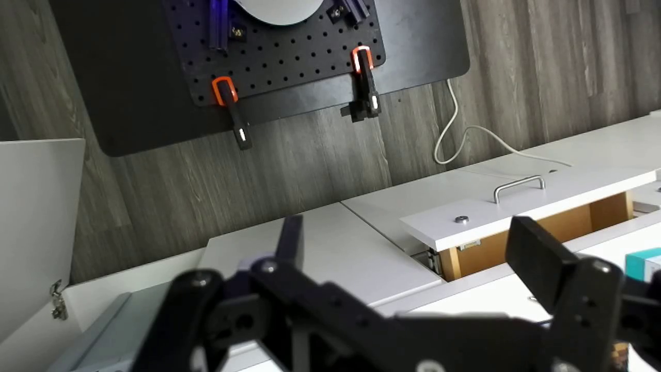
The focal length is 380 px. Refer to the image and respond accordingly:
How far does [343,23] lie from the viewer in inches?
19.96

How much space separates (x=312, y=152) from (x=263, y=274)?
124.9cm

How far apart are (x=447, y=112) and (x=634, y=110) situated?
0.89 meters

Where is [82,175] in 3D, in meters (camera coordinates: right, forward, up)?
(-0.794, 1.200, 0.036)

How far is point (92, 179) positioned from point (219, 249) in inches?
19.44

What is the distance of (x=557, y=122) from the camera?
1566mm

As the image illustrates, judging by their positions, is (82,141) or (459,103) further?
(459,103)

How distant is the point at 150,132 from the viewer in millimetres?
481

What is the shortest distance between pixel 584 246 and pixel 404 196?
62.8cm

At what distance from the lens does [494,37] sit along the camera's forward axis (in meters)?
1.45

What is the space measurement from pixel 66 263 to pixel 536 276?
4.499 ft

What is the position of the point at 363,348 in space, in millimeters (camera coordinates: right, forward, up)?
(6, 76, -32)

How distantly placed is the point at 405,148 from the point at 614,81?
38.36 inches

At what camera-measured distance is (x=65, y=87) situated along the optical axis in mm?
1164

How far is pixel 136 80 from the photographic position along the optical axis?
0.47 metres

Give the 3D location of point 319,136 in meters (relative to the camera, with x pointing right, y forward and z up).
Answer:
(-0.048, 1.349, 0.181)

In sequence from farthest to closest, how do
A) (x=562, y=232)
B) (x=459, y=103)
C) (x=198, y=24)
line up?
1. (x=459, y=103)
2. (x=562, y=232)
3. (x=198, y=24)

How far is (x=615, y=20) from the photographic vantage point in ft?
5.12

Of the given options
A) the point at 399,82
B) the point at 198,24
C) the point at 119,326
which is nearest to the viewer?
the point at 198,24

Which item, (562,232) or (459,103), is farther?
(459,103)

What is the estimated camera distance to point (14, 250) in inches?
33.62

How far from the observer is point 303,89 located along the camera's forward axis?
0.52 meters

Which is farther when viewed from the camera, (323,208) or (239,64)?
(323,208)
